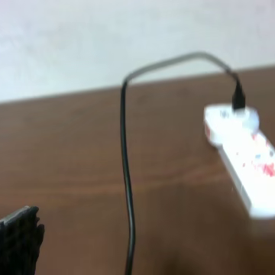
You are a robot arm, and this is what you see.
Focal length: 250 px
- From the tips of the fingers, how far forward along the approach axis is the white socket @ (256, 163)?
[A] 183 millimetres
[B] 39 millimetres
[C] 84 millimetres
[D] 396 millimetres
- [A] 183 millimetres
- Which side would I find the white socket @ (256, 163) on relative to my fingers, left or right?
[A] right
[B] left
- [A] right
